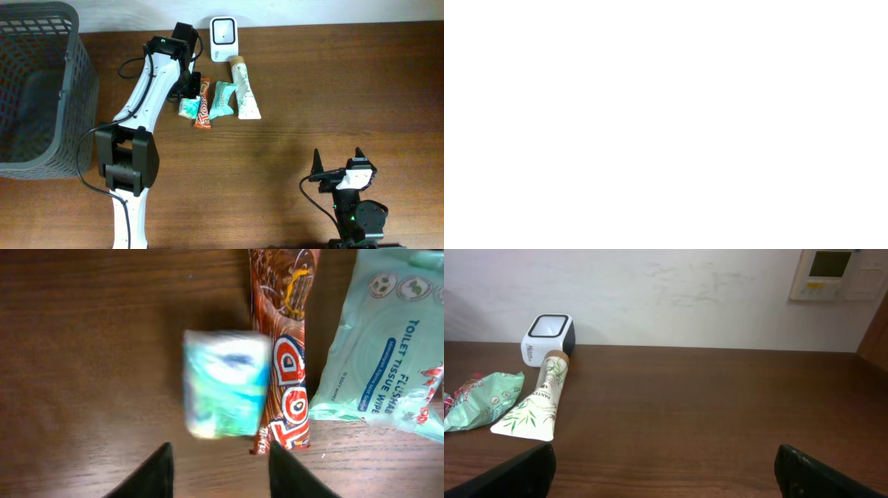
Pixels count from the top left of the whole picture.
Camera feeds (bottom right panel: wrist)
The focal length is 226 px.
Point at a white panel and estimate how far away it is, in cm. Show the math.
Pixel: (833, 274)
Edges: (795, 275), (851, 275)
Span in pixels = 851 - 795 = 56 px
Actual span ≈ 13.4 cm
Depth = focal length × actual span / span in pixels = 226 × 13.4 / 56 = 54.1 cm
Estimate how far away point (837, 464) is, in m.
0.300
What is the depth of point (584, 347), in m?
0.610
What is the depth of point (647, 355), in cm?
57.9
